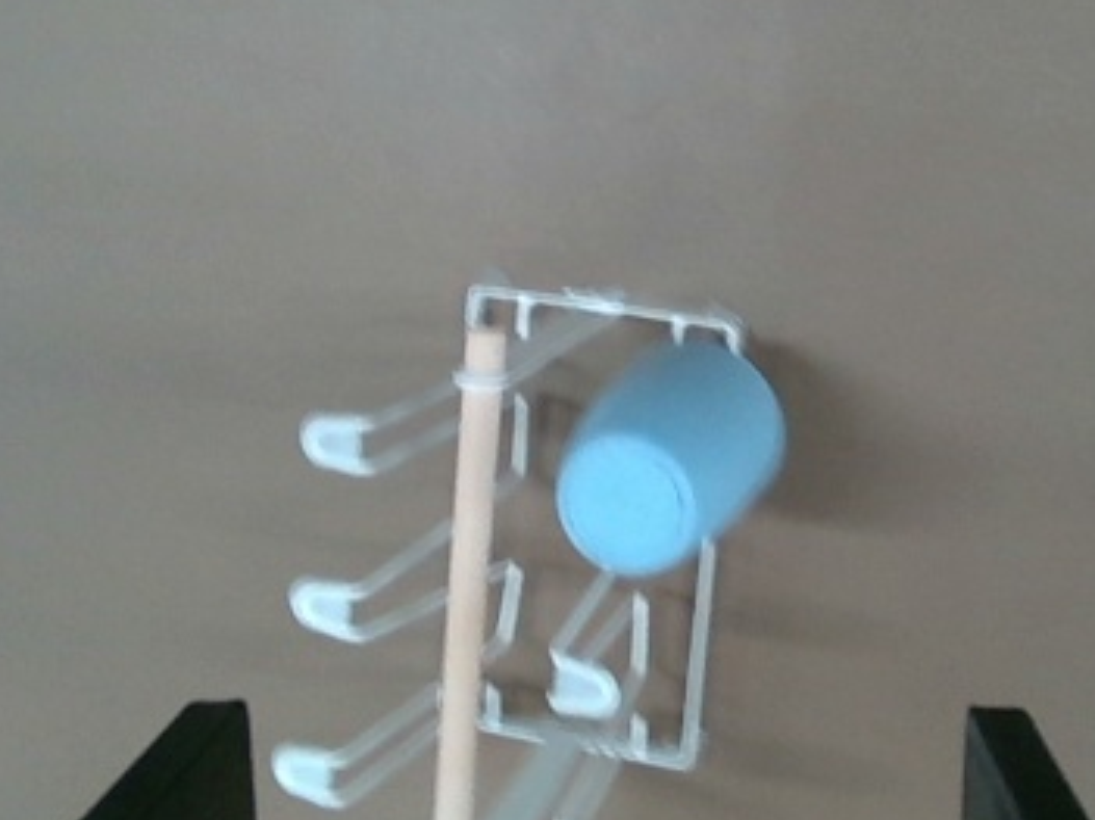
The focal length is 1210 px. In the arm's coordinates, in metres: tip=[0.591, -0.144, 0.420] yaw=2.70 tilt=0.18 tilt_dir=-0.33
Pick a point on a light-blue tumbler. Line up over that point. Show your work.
Light-blue tumbler: pixel (678, 450)
Where the gripper would land: (821, 357)
Error right in the image ≈ -0.040 m
Error up in the image ≈ -0.012 m
Image right, in the arm's axes = (cos(yaw), sin(yaw)) = (cos(2.70), sin(2.70)) = (-0.904, 0.427)
Image up, in the arm's axes = (-sin(yaw), cos(yaw)) = (-0.427, -0.904)
Move = error right × image right + error up × image up = -0.040 × (-0.904, 0.427) + (-0.012) × (-0.427, -0.904) = (0.041, -0.006) m
Target = tip + move = (0.591, -0.144) + (0.041, -0.006) = (0.632, -0.150) m
Distance to move = √(0.041² + (-0.006)²) = 0.041 m
Lined up before moving (within 0.02 m)? 0.041 ≥ 0.02, so no
